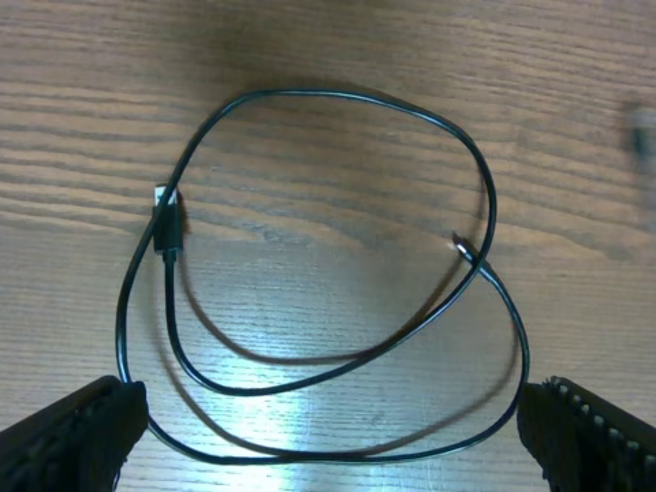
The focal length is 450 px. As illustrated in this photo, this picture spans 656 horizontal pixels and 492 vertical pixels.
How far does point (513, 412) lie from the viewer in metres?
0.29

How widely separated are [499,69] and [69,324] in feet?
0.98

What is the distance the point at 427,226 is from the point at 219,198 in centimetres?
12.6

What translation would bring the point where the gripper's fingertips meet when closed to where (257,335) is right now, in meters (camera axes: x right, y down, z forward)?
(-0.043, 0.020, 0.175)

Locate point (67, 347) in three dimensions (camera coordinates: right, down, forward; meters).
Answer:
(-0.153, 0.060, 0.262)

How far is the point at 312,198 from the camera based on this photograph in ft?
0.87

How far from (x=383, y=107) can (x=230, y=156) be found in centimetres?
9.5

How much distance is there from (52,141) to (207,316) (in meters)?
0.13

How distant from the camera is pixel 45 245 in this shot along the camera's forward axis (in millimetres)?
256

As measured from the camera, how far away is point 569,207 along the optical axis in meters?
0.28

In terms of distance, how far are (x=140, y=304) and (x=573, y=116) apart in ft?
0.95

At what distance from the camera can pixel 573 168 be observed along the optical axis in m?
0.28

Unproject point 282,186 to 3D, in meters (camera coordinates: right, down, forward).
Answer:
(-0.027, -0.035, 0.264)

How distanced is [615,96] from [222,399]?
31.2 cm

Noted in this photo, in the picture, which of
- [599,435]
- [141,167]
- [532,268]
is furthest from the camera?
[532,268]

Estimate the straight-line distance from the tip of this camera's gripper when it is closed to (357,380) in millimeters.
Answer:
191

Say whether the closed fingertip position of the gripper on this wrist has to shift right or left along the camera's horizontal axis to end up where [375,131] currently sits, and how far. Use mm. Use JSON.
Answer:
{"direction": "right", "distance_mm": 28}

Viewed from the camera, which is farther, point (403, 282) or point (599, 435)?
point (403, 282)

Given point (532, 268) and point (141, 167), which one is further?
point (532, 268)

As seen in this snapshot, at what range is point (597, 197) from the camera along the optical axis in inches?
11.06

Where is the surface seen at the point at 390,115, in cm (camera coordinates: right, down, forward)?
(3.7, -7.8, 26.6)

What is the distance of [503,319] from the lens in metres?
0.28

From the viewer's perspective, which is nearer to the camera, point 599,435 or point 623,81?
point 599,435

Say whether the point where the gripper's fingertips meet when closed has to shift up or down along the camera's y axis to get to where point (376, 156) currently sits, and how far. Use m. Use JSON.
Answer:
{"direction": "up", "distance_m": 0.088}

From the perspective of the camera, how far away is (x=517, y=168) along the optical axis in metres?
0.28

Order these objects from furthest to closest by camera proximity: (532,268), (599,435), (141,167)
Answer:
(532,268) > (141,167) > (599,435)

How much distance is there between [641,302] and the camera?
290 mm
